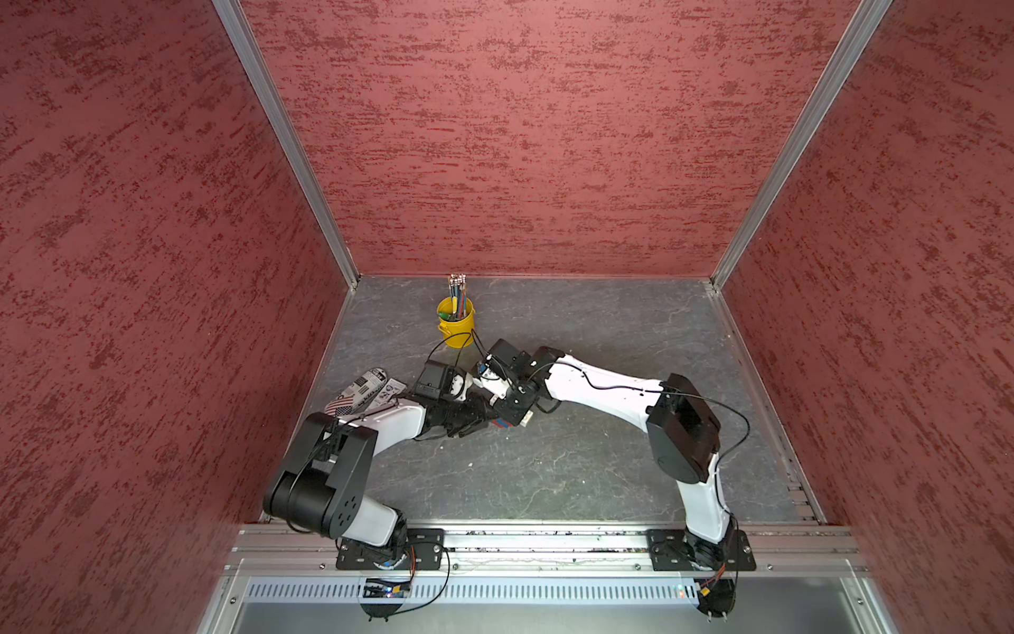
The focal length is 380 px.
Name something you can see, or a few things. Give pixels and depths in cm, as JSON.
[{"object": "aluminium front rail", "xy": [475, 552], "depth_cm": 76.6}, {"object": "coloured pencils bundle", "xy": [458, 290], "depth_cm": 97.5}]
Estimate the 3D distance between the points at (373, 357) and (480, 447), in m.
0.392
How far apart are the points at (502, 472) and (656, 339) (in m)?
0.568
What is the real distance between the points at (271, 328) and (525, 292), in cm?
67.8
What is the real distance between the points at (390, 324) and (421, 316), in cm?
9.0
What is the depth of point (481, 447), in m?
0.889
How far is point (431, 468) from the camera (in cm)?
85.5
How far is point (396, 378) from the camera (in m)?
0.994
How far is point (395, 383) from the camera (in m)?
0.978
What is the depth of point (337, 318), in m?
1.194
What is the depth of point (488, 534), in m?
0.786
